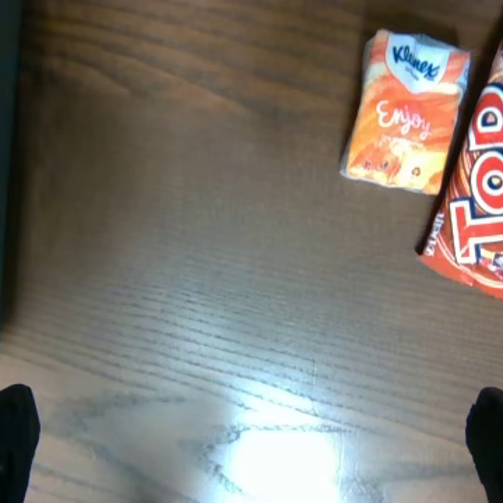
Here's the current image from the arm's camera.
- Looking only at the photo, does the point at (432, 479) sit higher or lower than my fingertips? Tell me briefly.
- In the photo, the point at (432, 479) appears lower than the fingertips.
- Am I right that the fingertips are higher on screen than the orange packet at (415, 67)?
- No.
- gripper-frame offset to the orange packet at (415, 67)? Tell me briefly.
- 8.2cm to the right, 5.6cm up and 17.0cm forward.
